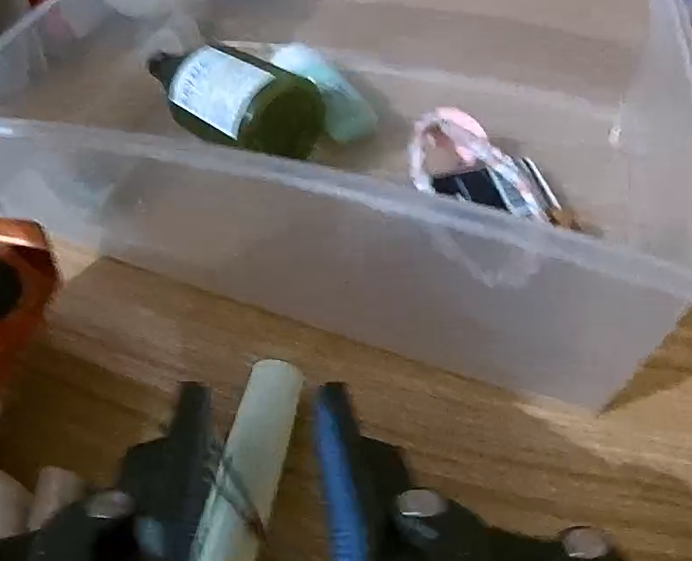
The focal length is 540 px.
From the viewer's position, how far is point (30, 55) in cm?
19.4

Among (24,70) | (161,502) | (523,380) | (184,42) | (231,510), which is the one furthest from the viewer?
(184,42)

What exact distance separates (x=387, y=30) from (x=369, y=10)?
1.3 cm

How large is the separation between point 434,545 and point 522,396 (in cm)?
9.2

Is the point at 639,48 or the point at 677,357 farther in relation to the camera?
the point at 639,48

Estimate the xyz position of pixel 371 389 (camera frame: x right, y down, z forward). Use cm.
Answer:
(0.8, 3.3, 16.2)

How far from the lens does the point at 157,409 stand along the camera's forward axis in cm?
16.4

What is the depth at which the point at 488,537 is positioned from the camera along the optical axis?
7.2cm

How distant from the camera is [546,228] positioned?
0.10 meters

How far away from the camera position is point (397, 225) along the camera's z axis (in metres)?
0.11

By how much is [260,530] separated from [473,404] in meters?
0.07

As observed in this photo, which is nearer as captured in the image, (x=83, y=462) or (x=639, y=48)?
(x=83, y=462)

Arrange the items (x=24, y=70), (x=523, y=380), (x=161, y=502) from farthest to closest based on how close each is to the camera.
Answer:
(x=24, y=70) > (x=523, y=380) > (x=161, y=502)

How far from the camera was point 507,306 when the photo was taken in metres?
0.12

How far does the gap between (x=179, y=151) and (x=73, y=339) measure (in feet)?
0.34

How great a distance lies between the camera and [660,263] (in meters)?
0.09

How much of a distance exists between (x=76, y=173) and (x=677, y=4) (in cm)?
20.6

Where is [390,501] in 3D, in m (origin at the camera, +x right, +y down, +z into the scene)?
(0.008, 0.036, 0.084)

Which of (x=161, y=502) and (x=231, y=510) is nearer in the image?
(x=161, y=502)

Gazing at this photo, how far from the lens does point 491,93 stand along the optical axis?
0.771 ft

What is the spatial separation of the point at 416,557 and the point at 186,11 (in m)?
0.29

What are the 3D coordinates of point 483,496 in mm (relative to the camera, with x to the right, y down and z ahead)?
(39, 58, 138)

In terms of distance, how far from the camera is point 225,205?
5.18 inches
